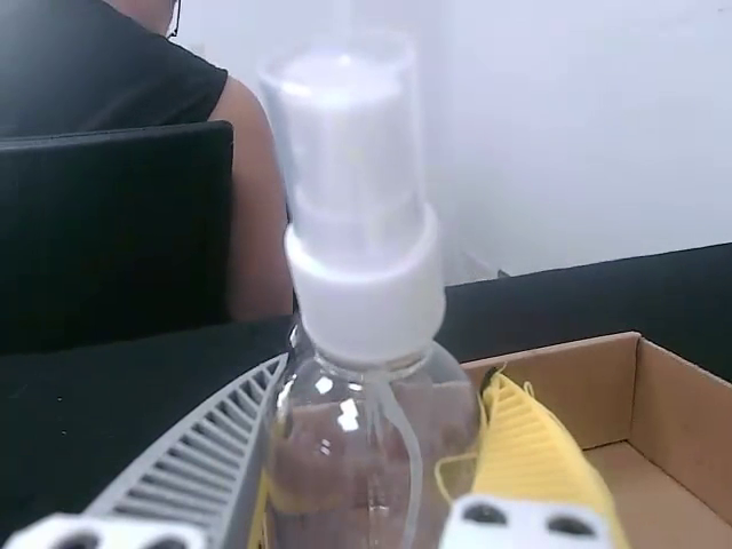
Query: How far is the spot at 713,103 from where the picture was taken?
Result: 84.2 centimeters.
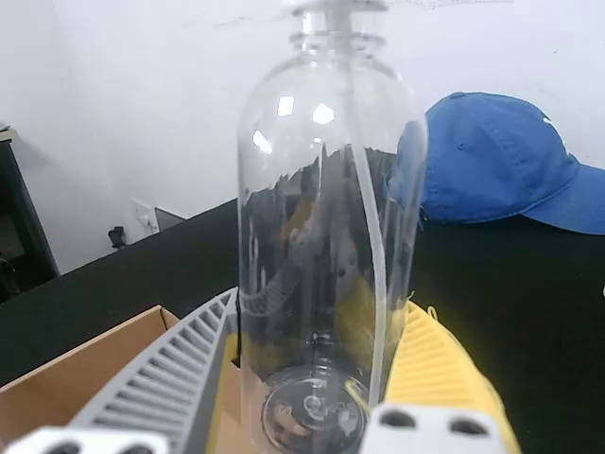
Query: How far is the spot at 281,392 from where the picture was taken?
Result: 11.2 centimeters.
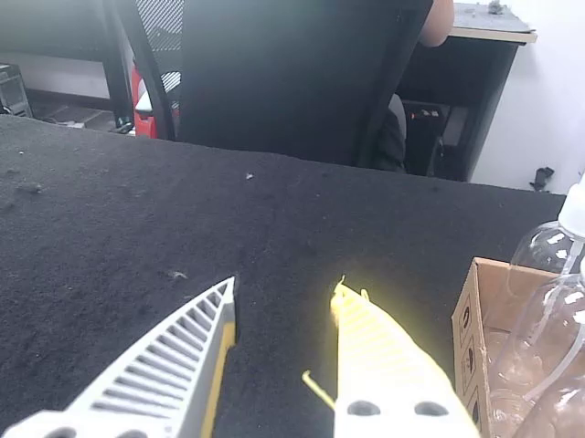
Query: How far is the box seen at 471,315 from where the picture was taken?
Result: 24.1 centimeters.
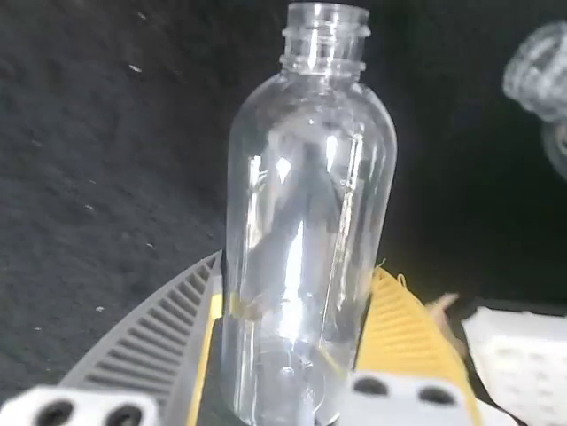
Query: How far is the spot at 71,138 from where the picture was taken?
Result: 13.7 centimeters.
